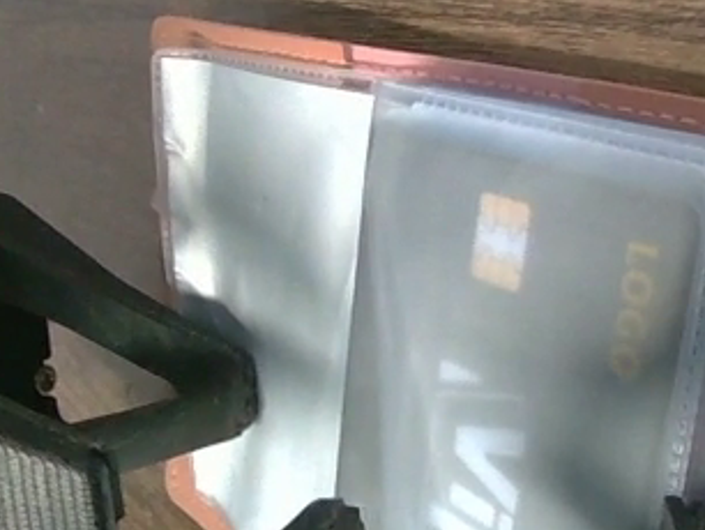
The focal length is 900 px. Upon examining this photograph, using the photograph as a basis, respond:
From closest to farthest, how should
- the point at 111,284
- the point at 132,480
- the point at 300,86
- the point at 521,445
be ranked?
the point at 521,445 → the point at 300,86 → the point at 111,284 → the point at 132,480

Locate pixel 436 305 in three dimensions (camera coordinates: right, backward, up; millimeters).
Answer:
(11, -119, -5)

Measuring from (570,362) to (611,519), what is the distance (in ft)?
0.060

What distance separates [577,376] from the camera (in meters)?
0.101

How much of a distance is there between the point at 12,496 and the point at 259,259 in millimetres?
53

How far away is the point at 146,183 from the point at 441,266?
11.7cm

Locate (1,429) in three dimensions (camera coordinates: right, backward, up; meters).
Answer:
(-0.049, -0.136, -0.023)

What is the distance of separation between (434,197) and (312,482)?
0.061 meters

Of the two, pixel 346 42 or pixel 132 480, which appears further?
pixel 132 480

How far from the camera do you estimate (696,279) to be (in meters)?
0.087

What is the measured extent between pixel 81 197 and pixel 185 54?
8.7 cm

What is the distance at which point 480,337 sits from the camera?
0.371 feet

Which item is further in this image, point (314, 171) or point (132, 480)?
point (132, 480)

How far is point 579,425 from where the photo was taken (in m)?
0.102

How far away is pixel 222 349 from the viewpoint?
0.170m

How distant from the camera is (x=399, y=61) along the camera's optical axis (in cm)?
13.5

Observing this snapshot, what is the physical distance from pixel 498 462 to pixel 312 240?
5.1 centimetres

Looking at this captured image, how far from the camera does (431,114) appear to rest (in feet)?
0.386

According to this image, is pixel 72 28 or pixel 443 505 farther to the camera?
pixel 72 28

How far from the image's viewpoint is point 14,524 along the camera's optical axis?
13.9 centimetres

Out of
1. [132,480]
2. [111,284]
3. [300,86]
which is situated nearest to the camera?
[300,86]

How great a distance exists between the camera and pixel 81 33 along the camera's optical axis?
24.3cm

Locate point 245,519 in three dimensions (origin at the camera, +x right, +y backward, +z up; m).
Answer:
(-0.020, -0.182, -0.049)
